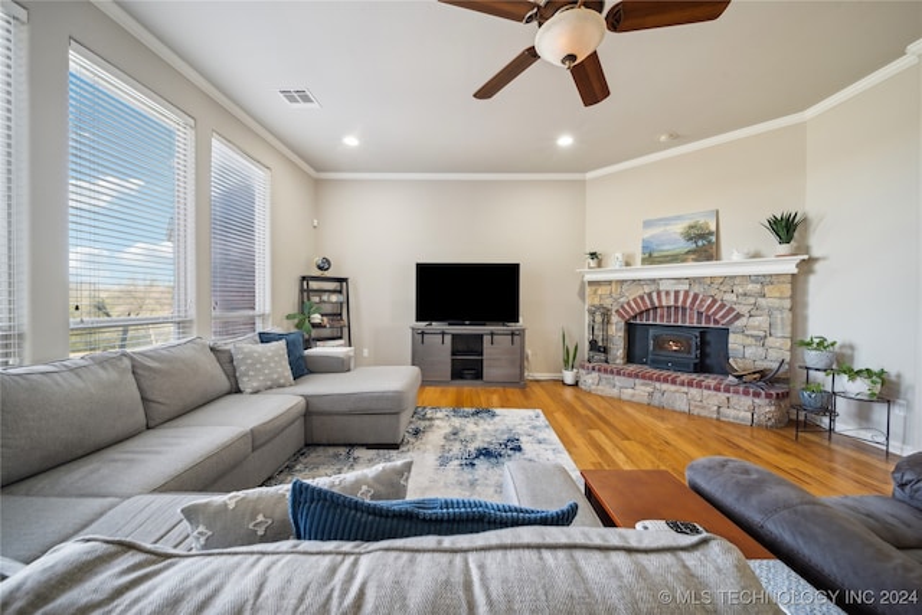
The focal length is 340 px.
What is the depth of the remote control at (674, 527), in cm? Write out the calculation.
Edges: (635, 523), (705, 530)
True size across the view ≈ 18.3 cm
Apparent size = √((705 - 635)² + (530 - 523)²) = 70 px
Depth = focal length · true size / apparent size = 340 · 18.3 / 70 = 88.9 cm
